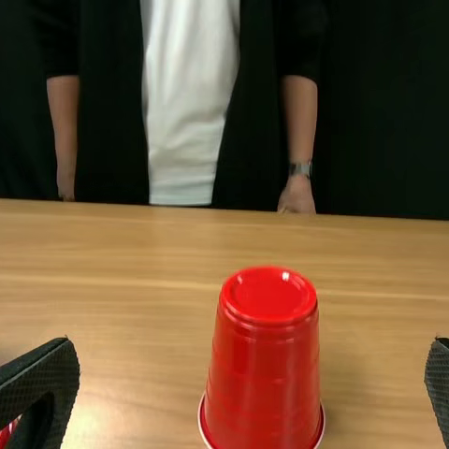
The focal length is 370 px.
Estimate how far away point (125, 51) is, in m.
0.600
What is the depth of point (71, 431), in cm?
26.3
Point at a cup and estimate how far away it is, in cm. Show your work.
Pixel: (261, 399)
Edge pixels: (211, 357), (318, 357)
Span in the image = 318 - 211 = 107 px
Real span ≈ 7.0 cm
Depth = focal length × real span / span in the image = 370 × 7.0 / 107 = 24.2 cm
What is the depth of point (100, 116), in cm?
63.9
